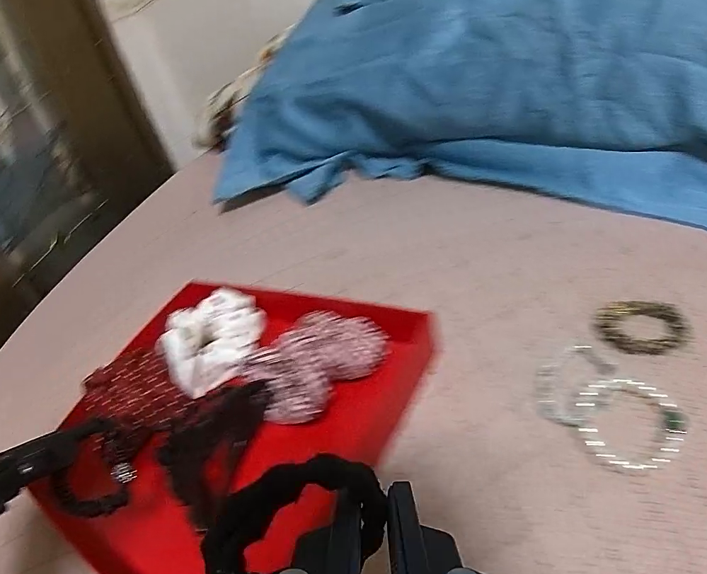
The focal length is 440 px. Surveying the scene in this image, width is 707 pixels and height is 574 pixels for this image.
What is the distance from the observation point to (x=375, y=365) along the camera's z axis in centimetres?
27.5

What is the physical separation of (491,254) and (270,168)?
38.0cm

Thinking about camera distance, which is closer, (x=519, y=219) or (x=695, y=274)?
(x=695, y=274)

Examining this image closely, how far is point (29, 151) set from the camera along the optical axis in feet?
2.727

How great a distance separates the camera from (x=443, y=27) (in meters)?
0.488

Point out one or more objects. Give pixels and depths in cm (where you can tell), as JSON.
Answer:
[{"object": "pink quilt", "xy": [587, 565], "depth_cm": 15.1}, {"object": "blue cloth", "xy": [587, 70], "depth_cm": 37.1}, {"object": "black scrunchie", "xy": [273, 502]}, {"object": "brown beaded bracelet", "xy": [644, 325]}]

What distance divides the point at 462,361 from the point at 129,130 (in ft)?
3.887

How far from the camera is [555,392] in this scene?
236mm

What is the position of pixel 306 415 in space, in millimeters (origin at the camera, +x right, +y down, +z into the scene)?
(-28, 74, 244)

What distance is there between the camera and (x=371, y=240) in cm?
42.6

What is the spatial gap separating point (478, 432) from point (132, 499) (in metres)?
0.230

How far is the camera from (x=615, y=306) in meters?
0.268

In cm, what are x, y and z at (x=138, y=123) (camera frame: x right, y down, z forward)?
(-60.6, -49.9, 108.3)

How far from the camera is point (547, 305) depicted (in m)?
0.295

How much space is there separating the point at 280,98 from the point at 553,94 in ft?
1.245

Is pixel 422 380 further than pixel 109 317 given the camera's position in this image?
No

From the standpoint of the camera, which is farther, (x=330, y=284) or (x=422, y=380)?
(x=330, y=284)

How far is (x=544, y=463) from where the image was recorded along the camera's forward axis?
0.663 feet
